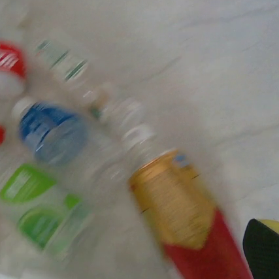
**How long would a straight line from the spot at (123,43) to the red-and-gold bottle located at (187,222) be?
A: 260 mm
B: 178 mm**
A

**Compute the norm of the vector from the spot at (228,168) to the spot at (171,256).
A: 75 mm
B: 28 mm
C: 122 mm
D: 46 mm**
C

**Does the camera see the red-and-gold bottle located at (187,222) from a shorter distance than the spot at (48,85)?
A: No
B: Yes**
B

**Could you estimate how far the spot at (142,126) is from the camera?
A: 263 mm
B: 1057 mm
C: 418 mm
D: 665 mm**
A

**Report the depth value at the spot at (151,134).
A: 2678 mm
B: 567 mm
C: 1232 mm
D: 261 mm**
D

